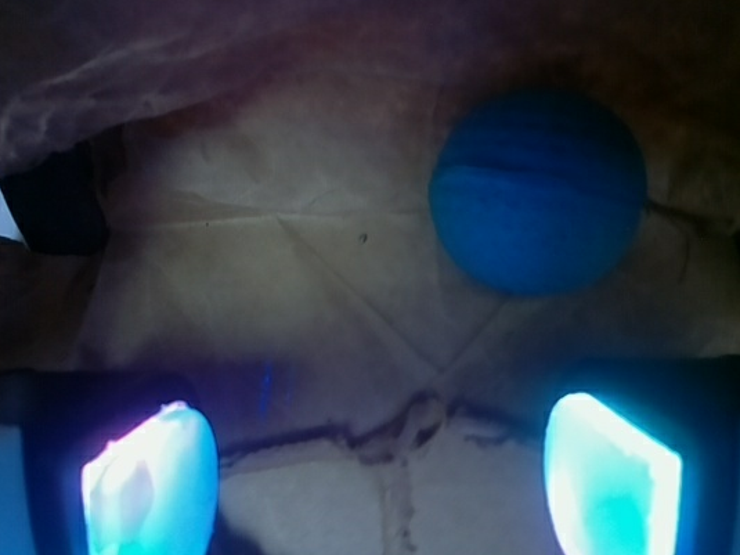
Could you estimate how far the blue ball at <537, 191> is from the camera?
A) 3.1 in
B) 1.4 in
A
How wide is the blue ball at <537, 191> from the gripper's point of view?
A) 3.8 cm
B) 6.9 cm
A
